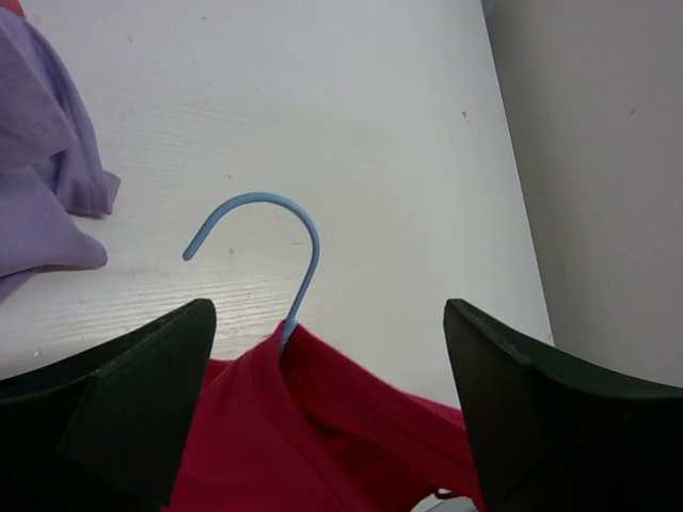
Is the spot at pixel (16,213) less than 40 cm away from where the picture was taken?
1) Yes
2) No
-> 1)
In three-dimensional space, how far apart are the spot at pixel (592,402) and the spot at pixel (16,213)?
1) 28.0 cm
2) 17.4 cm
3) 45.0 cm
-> 1)
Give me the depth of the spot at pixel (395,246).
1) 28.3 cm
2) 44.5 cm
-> 2)
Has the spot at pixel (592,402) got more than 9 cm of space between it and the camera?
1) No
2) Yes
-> 1)
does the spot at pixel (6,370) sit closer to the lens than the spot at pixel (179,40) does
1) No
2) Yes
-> 2)
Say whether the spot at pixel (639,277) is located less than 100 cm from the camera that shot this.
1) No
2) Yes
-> 2)
